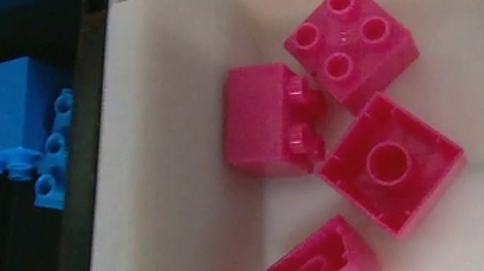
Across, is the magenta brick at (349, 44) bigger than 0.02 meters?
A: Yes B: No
A
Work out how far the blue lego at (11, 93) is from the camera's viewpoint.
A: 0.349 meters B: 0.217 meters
B
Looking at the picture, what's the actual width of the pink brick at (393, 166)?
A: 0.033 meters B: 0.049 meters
A
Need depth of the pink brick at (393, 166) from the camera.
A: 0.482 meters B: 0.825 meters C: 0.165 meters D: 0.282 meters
C
